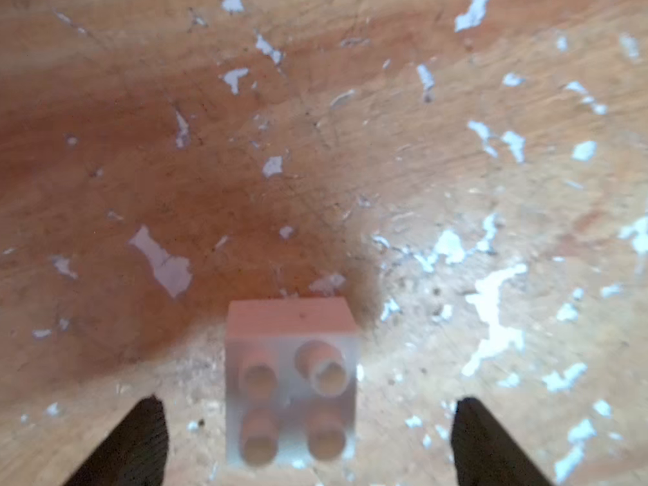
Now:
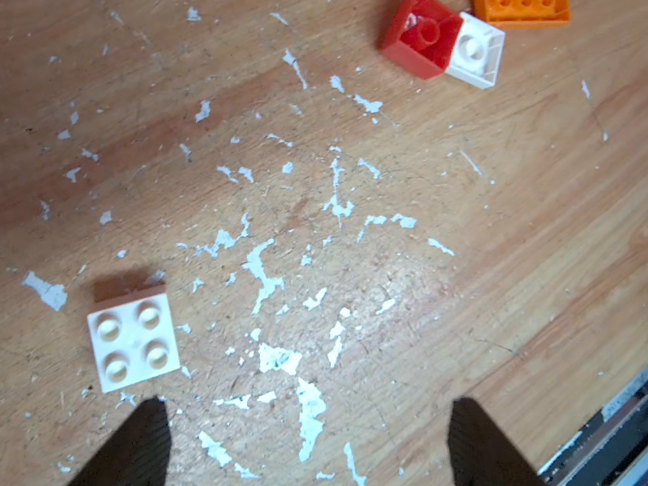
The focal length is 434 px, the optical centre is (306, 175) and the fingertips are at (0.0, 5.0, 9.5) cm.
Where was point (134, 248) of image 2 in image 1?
[306, 228]
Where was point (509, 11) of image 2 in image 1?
out of view
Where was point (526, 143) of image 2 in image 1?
out of view
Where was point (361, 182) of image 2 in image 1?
out of view
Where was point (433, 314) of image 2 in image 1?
out of view
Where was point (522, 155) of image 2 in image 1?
out of view
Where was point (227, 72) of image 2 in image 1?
out of view
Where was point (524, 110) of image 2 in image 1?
out of view
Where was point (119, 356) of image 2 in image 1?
[267, 415]
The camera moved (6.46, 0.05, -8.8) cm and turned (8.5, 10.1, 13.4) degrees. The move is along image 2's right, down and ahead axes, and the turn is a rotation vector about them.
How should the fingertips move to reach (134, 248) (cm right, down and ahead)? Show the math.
Same point in image 1: (306, 228)
Lens distortion: small
Without the rotation = (306, 228) rotated by (-8.5, -10.1, -13.4) degrees = (249, 303)
Disparity in x = 249 - 134 = 115 px
Pixels from centre = 249 - 306 = -57 px
Depth = (focal length × move right - pixels from centre × move ahead) / disparity = (434 × 6.46 - (-57) × (-8.8)) / 115 = (2803.64 - 501.6) / 115 = 2302.04 / 115 = 20.0 cm
Right of the camera ≈ -7.9 cm
Down from the camera ≈ 3.2 cm
Offset = (right, down, depth) - fingertips = (-7.9, 3.2, 20.0) - (0.0, 5.0, 9.5) = (-7.9, -1.8, 10.5) cm
Between the fingers? no
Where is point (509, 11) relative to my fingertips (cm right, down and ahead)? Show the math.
Same point in image 1: out of view, so can't triangulate
Depth ≈ 26.3 cm
Right of the camera ≈ 12.3 cm
Down from the camera ≈ -9.3 cm
Offset = (right, down, depth) - fingertips = (12.3, -9.3, 26.3) - (0.0, 5.0, 9.5) = (12.3, -14.3, 16.8) cm
Between the fingers? no
